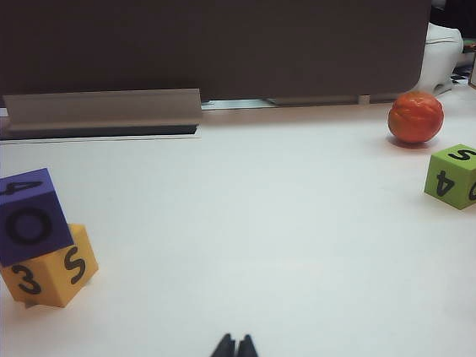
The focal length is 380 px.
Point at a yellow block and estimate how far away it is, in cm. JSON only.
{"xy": [48, 278], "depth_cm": 30.5}
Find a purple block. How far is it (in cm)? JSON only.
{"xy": [34, 228], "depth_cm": 29.0}
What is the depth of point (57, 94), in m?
0.717
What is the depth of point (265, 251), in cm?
37.5
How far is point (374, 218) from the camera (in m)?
0.419
